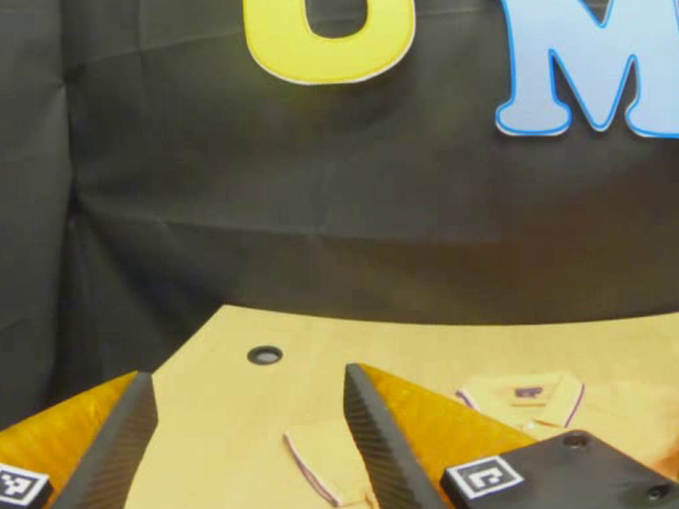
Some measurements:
* **the surface at 390,251-the surface at 178,300 closer to camera:** The surface at 390,251
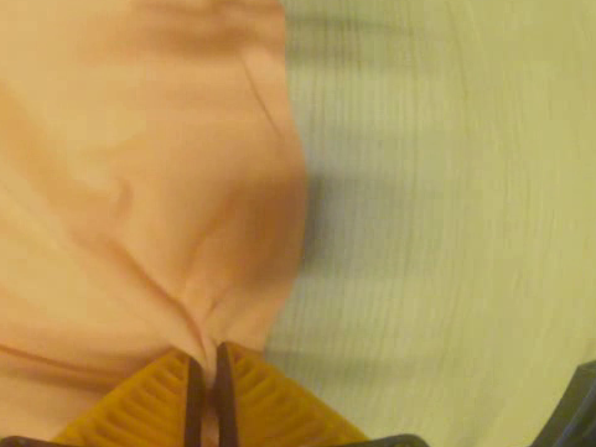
* **the surface at 41,351-the table at 503,94 closer to camera:** The surface at 41,351
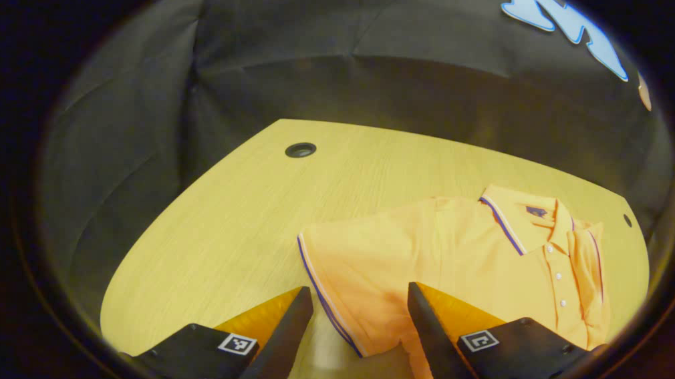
* **the surface at 482,282-the orange polo shirt at 466,258 closer to camera:** The surface at 482,282
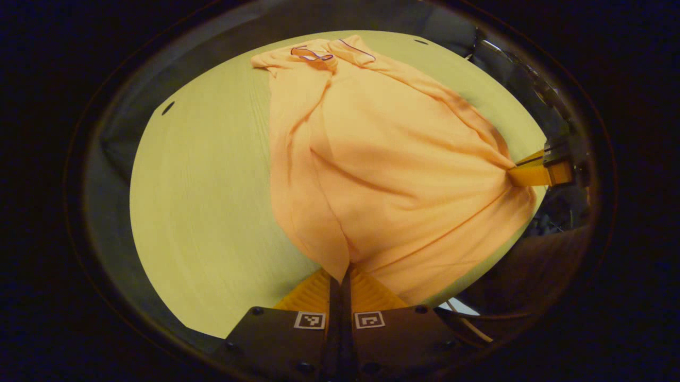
* **the surface at 325,305-the surface at 468,269 closer to camera:** The surface at 325,305
